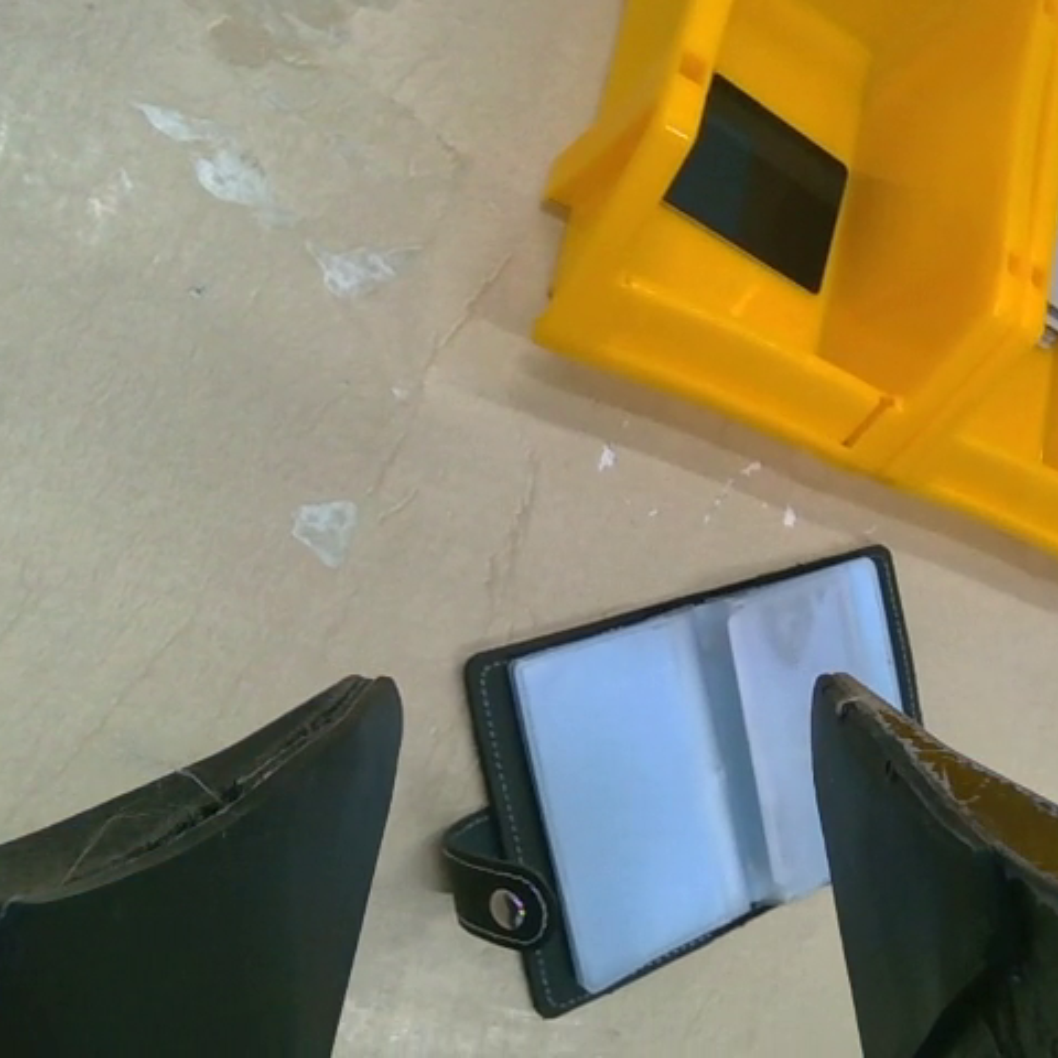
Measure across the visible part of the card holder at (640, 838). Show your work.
Actual size ~ 10.0 cm
Edge pixels: (639, 612), (727, 928)
Size in the image = sqrt((727 - 639)**2 + (928 - 612)**2) = 328 px
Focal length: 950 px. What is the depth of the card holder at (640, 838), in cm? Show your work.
Depth = focal length * actual size / size in the image = 950 * 10.0 / 328 = 29.0 cm
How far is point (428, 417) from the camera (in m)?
0.26
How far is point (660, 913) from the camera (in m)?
0.28
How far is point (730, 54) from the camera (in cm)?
31.8
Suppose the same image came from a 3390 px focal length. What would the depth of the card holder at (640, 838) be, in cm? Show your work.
Depth = focal length * actual size / size in the image = 3390 * 10.0 / 328 = 103.4 cm
